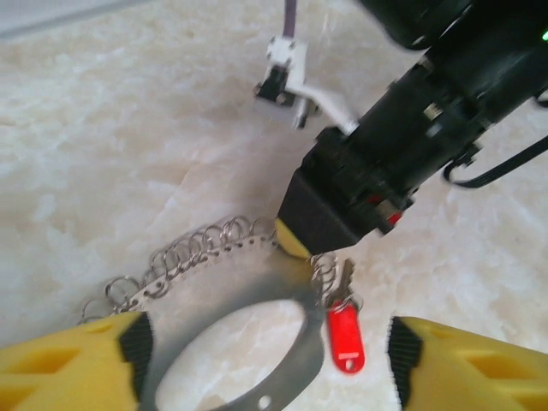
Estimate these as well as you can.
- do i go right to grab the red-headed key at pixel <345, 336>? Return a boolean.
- true
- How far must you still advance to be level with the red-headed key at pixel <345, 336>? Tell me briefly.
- It's 107 mm.
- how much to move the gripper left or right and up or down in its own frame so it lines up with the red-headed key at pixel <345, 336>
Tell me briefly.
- Shift 54 mm right and 116 mm down.
